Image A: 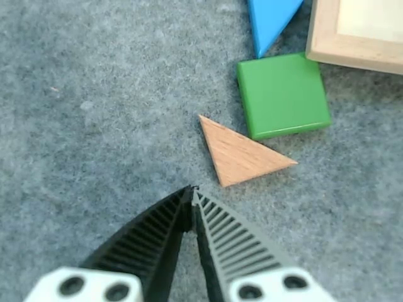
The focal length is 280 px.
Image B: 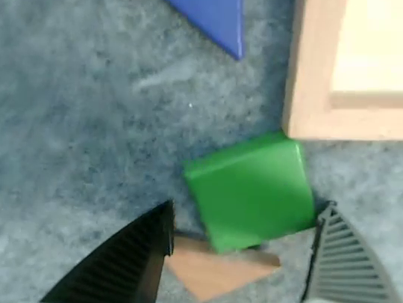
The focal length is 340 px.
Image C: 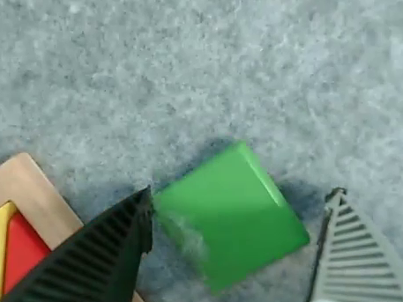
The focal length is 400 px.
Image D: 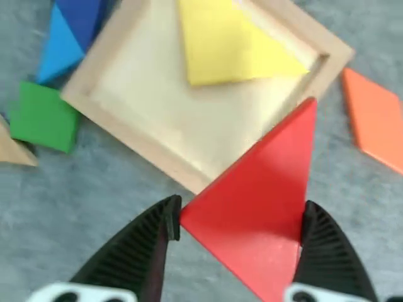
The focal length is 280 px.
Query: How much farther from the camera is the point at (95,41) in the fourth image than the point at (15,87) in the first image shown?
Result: 2.6 cm
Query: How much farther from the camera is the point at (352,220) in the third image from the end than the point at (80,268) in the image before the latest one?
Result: 3.4 cm
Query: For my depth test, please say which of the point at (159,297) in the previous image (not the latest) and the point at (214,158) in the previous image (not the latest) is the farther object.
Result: the point at (159,297) in the previous image (not the latest)
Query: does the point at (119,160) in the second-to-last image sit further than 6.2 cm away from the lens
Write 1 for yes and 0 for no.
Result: 1
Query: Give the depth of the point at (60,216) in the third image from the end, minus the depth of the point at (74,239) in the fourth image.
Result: -6.8 cm
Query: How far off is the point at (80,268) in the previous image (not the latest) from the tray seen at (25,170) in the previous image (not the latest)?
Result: 4.3 cm
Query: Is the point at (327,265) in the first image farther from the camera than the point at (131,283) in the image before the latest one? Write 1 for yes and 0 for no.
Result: 1
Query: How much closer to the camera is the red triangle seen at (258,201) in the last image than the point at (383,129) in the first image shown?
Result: 2.3 cm
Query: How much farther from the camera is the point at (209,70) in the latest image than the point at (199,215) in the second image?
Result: 4.0 cm
